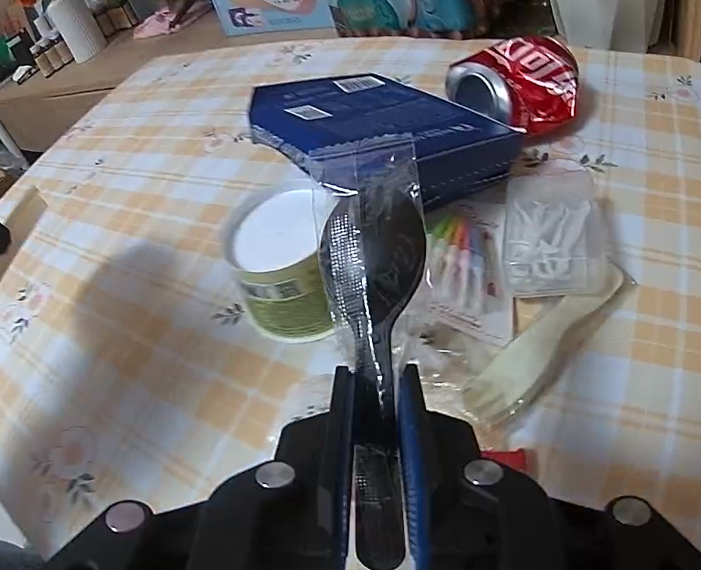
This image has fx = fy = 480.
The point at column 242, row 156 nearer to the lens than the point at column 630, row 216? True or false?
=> False
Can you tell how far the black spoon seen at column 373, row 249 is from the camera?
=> 0.123 meters
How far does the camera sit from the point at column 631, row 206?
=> 0.268 meters
